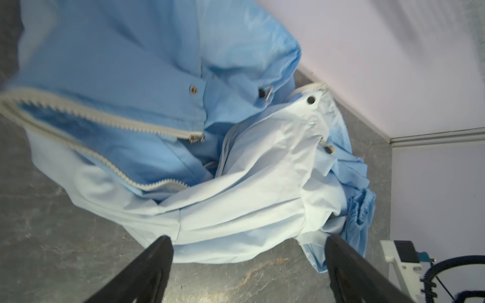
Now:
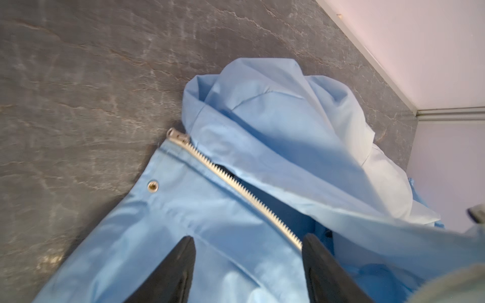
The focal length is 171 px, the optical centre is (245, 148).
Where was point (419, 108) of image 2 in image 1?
[391, 137]
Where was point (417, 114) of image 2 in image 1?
[391, 142]
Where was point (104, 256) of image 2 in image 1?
hidden
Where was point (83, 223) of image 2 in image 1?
hidden
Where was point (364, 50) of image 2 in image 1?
[335, 95]
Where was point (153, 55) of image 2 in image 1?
hidden
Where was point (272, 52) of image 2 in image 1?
hidden
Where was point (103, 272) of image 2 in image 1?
hidden
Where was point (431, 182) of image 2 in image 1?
[414, 200]
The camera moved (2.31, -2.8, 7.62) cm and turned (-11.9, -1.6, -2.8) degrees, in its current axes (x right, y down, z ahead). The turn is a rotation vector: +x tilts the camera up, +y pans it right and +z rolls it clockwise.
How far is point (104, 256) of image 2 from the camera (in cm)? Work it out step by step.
Same point in image 1: hidden, so can't triangulate
Depth by eye ~ 17.0 cm
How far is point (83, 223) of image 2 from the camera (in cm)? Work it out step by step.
Same point in image 1: hidden, so can't triangulate
Depth by eye ~ 17.1 cm
